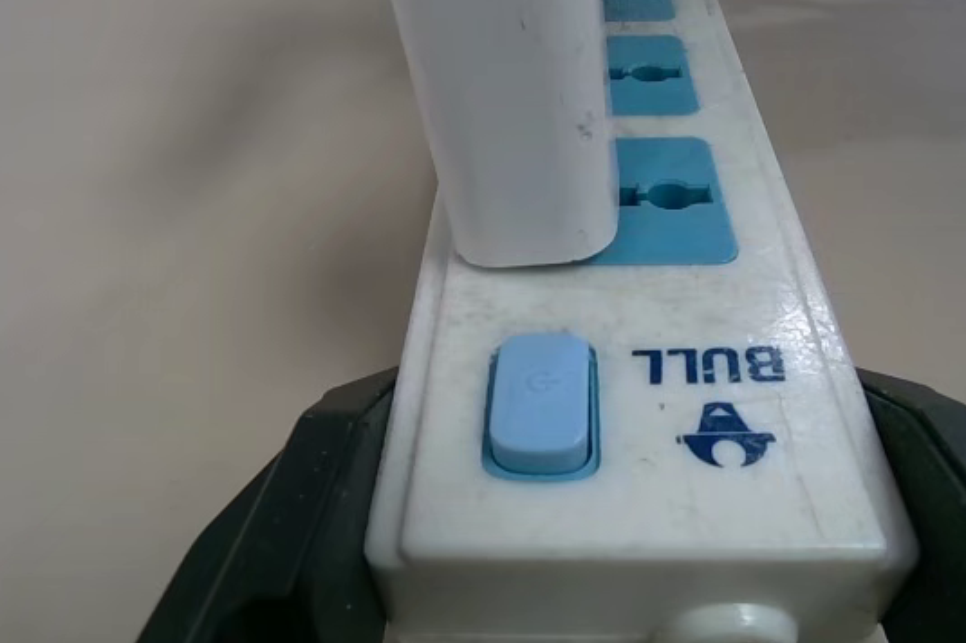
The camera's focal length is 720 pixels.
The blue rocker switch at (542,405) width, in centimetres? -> 1.3
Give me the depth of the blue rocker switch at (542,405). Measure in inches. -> 3.2
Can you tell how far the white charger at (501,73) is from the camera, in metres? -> 0.080
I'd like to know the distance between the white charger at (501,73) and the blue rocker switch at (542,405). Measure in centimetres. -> 3.8
